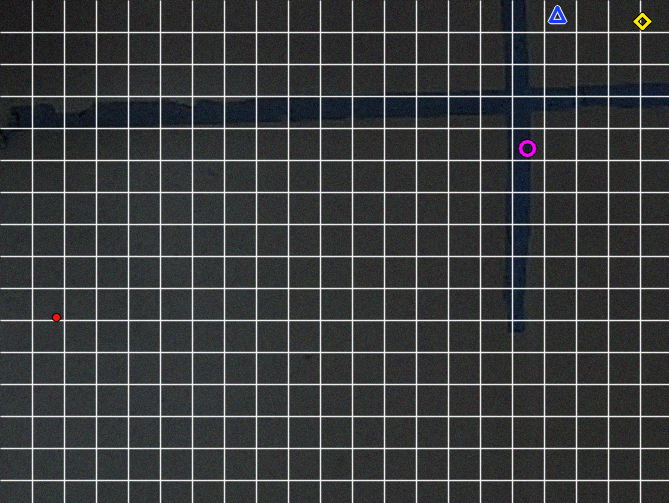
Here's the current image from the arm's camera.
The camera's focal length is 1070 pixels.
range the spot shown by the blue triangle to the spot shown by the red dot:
25.1 centimetres
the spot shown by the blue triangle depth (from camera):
42.7 centimetres
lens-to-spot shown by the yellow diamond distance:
42.4 centimetres
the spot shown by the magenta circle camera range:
44.3 centimetres
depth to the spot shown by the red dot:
48.4 centimetres
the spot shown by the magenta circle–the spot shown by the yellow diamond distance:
7.1 centimetres
